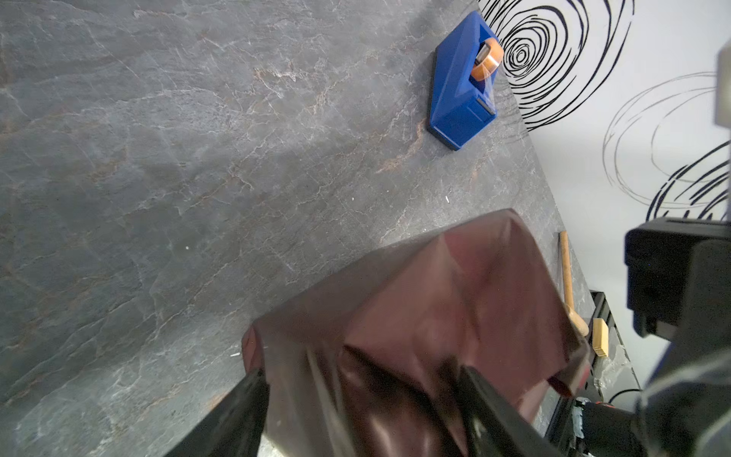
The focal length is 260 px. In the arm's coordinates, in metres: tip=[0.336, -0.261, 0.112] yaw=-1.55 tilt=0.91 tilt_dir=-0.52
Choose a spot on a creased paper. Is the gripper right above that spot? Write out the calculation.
Creased paper: at (434, 317)
Spot straight below the gripper: (363, 375)
Gap right in the image ≈ 0.021 m
Gap up in the image ≈ 0.020 m
Image right, in the arm's axes = (cos(yaw), sin(yaw)) = (cos(-1.55), sin(-1.55)) = (0.021, -1.000)
Image up, in the arm's axes = (-sin(yaw), cos(yaw)) = (1.000, 0.021)
Move = gap right × image right + gap up × image up = 0.021 × (0.021, -1.000) + 0.020 × (1.000, 0.021) = (0.020, -0.021) m
Goal = tip + move = (0.336, -0.261) + (0.020, -0.021) = (0.356, -0.282) m
Length of the move = √(0.020² + (-0.021)²) = 0.029 m
Lined up (within 0.02 m)? 0.029 ≥ 0.02, so no
